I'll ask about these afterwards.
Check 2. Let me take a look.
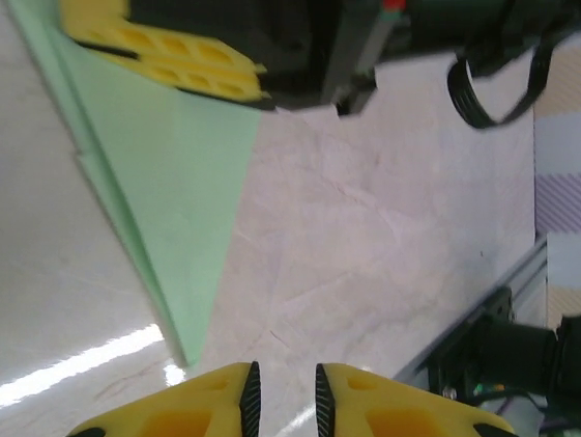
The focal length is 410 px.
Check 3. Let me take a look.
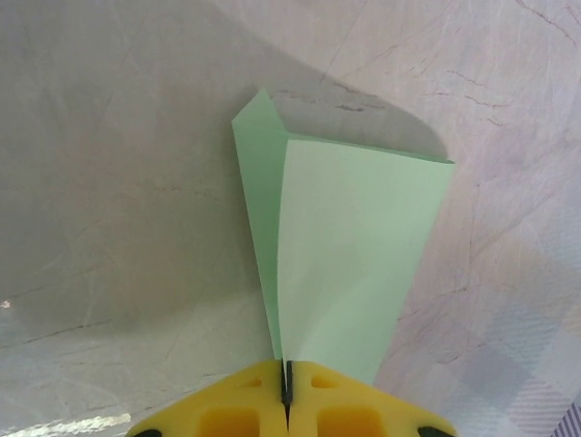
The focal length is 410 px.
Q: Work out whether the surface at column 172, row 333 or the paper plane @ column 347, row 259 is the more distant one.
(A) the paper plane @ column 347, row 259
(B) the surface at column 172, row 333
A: (A)
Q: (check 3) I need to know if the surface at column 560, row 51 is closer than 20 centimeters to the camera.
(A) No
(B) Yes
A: (B)
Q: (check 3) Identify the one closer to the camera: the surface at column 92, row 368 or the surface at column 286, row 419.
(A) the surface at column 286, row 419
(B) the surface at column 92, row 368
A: (A)
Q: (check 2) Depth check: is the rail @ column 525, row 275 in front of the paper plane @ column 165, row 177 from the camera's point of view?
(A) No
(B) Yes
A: (A)
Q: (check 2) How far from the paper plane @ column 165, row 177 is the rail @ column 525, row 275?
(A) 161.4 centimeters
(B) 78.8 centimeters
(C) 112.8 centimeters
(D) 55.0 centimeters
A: (D)
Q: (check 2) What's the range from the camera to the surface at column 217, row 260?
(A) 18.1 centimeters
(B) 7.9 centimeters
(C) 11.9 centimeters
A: (A)
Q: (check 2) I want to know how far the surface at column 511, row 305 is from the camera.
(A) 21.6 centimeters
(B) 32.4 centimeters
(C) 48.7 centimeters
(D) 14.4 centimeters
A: (C)
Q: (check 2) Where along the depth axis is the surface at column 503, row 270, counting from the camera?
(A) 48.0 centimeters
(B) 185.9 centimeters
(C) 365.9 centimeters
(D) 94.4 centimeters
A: (A)
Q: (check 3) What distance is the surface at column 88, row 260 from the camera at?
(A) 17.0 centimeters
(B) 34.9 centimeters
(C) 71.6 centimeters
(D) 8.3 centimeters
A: (D)
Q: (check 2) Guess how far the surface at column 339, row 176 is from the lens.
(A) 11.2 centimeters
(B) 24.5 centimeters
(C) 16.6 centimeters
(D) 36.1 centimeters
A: (B)
